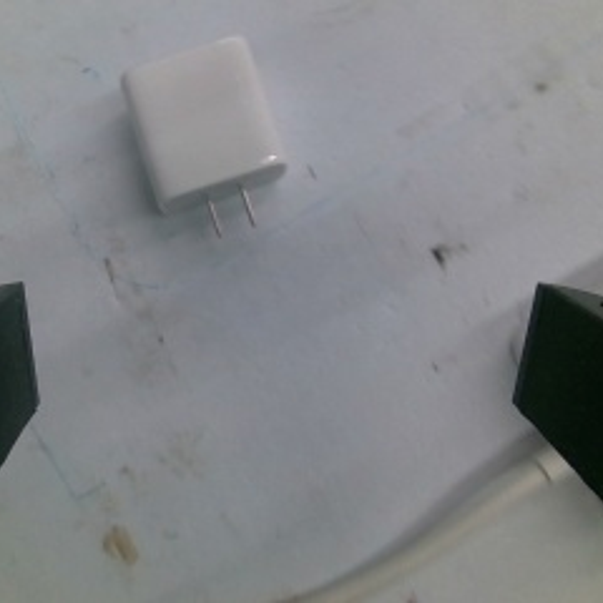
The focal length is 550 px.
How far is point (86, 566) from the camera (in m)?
0.205
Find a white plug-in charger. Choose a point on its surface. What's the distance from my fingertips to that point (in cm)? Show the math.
Where the fingertips would meet: pixel (272, 337), depth ≈ 11.4 cm
White plug-in charger: pixel (209, 144), depth ≈ 18.5 cm
Ahead = object depth − fingertip depth = 18.5 − 11.4 = 7.1 cm
Right of the fingertips ≈ -1.5 cm
Down from the fingertips ≈ -6.1 cm
Total distance = √(ahead² + right² + down²) = √(7.1² + (-1.5)² + (-6.1)²) = 9.5 cm
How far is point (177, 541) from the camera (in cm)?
20.5
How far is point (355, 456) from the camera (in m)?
0.205
